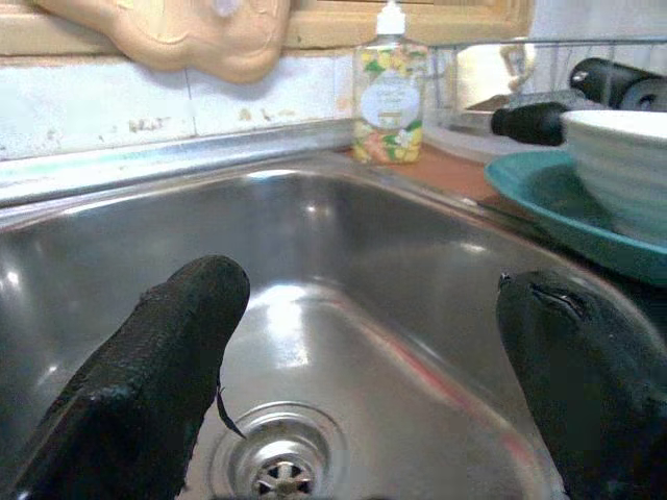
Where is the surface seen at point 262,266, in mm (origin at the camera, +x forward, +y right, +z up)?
(452, -81, -15)

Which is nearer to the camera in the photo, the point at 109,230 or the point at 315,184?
the point at 109,230

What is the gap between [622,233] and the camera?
0.25 m

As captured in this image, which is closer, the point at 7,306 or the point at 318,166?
the point at 7,306

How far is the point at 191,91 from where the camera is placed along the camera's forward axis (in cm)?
44.7

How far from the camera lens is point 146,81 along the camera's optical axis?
0.42 metres

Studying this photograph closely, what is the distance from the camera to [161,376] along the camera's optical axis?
6.3cm

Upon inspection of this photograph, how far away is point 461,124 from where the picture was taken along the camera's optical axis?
509 millimetres

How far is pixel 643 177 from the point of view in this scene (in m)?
0.20

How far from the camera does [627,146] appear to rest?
7.86 inches

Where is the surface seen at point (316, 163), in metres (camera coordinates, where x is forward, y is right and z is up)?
(0.451, -0.022, 0.096)

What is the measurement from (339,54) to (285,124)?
0.12 metres

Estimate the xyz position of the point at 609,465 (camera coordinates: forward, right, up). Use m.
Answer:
(0.063, 0.041, -0.032)

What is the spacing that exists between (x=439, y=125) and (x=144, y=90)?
0.34m

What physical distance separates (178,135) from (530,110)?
1.214ft

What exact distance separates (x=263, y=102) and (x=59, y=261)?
0.28 meters

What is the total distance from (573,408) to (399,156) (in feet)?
1.36

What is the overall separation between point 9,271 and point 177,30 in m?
0.26

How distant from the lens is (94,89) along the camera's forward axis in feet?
1.31

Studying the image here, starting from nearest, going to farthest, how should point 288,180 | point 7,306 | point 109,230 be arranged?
point 7,306
point 109,230
point 288,180

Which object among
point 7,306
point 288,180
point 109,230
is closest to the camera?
point 7,306

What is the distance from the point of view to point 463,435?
0.33 m

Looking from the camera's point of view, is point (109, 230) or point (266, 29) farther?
point (266, 29)
